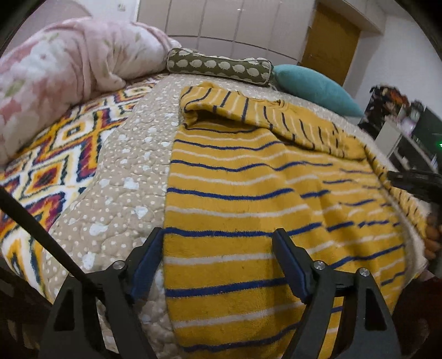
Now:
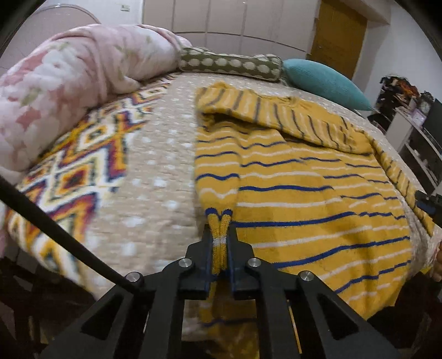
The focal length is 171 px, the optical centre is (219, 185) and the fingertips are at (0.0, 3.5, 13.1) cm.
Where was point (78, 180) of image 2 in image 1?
[49, 179]
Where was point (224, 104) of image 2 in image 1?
[210, 102]
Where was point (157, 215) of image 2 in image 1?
[123, 223]
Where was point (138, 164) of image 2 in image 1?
[110, 163]
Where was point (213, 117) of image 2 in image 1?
[196, 115]
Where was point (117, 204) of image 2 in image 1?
[82, 207]
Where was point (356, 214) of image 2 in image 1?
[356, 224]
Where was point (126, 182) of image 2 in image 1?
[95, 183]
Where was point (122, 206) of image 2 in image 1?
[87, 209]
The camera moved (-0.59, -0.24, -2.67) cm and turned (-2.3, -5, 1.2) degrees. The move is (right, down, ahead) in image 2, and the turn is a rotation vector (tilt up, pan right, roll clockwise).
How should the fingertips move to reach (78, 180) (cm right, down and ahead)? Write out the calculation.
Same point in image 1: (49, 179)
Lens distortion: too large to triangulate
Estimated depth ≈ 17.8 cm
Right of the camera ≈ -19.8 cm
Down from the camera ≈ -0.6 cm
From the fingertips = (right, down, depth) - fingertips = (-19.8, -0.6, 17.8) - (0.0, 3.5, 13.1) = (-19.8, -4.1, 4.7) cm
Between the fingers? no
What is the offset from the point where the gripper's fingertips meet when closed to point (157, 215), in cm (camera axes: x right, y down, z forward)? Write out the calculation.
Same point in image 1: (123, 223)
Lens distortion: too large to triangulate
Estimated depth ≈ 14.6 cm
Right of the camera ≈ -5.6 cm
Down from the camera ≈ 2.7 cm
From the fingertips = (right, down, depth) - fingertips = (-5.6, 2.7, 14.6) - (0.0, 3.5, 13.1) = (-5.6, -0.8, 1.5) cm
Between the fingers? no
